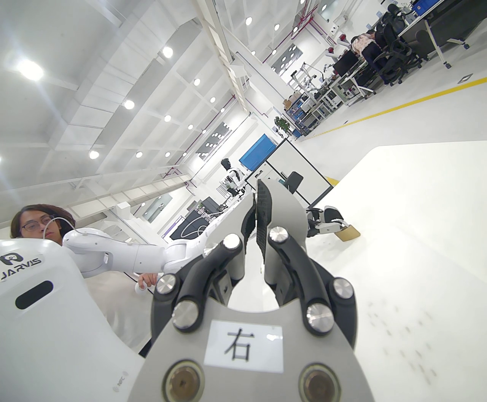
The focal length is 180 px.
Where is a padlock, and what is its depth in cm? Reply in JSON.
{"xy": [347, 233], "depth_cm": 38.7}
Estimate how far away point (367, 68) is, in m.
3.437
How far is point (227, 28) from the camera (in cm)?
363.7
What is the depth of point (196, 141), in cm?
574.7
